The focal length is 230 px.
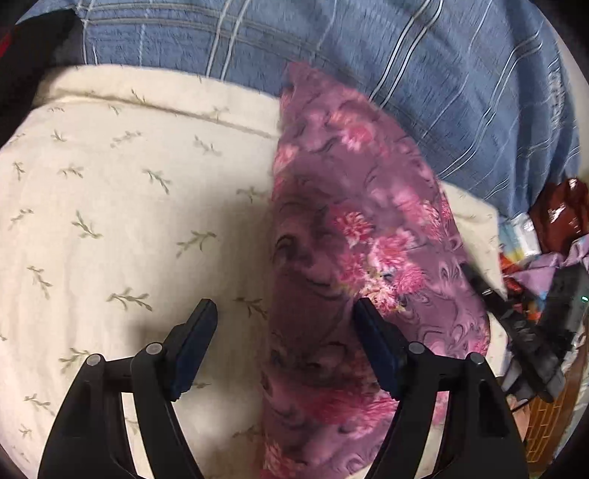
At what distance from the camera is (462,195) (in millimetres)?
328

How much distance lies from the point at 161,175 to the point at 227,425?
18.4cm

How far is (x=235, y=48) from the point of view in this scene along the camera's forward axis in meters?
0.137

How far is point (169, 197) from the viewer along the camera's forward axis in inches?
5.97

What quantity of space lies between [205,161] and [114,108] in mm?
123

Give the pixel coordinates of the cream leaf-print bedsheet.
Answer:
(109, 206)

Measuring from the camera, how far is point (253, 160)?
0.645 ft

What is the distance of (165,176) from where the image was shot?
0.157 metres

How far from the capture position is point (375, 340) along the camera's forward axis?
0.274ft

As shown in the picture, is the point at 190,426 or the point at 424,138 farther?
the point at 424,138

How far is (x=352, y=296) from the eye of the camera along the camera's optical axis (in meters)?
0.109

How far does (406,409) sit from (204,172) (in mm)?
195

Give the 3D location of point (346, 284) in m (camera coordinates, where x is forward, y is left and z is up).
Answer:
(0.109, -0.026, -0.022)

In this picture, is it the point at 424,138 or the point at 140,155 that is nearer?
the point at 140,155

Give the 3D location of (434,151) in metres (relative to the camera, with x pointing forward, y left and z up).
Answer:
(0.251, -0.188, 0.118)

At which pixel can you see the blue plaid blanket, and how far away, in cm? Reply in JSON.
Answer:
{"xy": [408, 64], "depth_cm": 15.8}

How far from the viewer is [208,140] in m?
0.181

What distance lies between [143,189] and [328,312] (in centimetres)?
15.4

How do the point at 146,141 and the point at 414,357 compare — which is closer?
the point at 414,357
